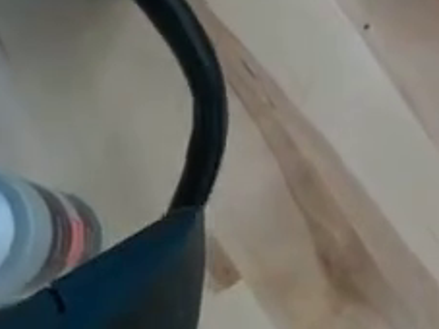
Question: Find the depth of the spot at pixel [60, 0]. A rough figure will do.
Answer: 25 cm

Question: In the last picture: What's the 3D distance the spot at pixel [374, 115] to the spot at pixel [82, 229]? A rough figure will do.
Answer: 11 cm

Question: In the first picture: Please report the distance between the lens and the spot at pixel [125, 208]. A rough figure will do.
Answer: 24 cm

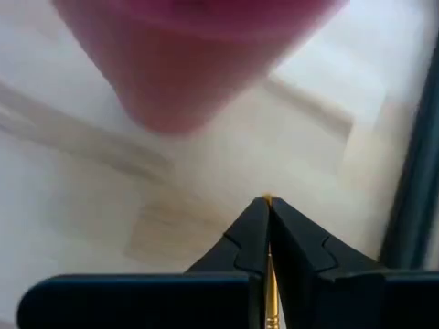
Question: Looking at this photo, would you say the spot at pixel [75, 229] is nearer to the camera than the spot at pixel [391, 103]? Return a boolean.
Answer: true

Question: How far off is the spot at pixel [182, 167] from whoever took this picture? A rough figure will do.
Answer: 17 cm

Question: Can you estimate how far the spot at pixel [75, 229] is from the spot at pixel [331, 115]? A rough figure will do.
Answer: 16 cm

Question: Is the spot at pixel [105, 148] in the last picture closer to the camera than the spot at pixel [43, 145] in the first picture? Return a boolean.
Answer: true

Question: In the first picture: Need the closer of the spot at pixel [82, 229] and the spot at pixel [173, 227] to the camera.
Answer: the spot at pixel [173, 227]

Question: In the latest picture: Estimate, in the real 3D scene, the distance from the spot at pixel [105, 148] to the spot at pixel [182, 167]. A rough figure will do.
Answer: 4 cm

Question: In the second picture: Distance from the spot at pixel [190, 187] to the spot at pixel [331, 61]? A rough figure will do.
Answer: 13 cm

